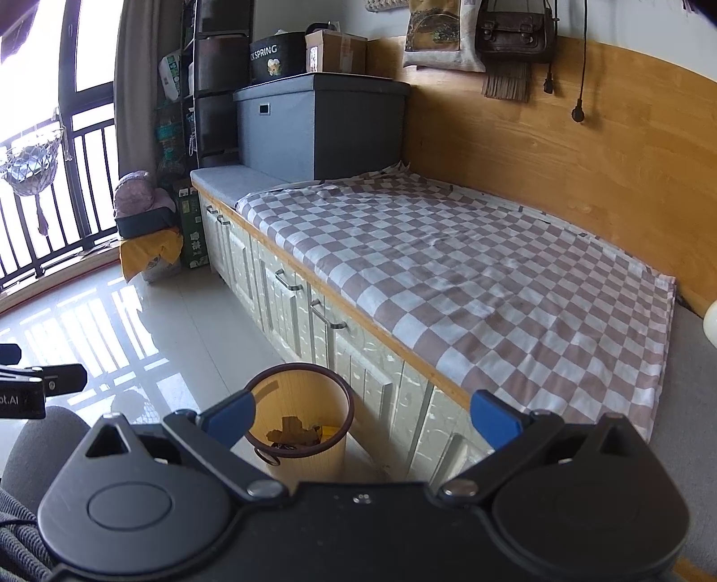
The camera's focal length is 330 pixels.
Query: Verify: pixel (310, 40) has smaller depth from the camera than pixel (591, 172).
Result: no
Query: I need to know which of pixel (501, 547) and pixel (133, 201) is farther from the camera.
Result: pixel (133, 201)
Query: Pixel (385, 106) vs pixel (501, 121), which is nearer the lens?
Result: pixel (501, 121)
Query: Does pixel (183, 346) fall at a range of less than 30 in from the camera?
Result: no
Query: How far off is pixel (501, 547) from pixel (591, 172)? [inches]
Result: roughly 34.4 in
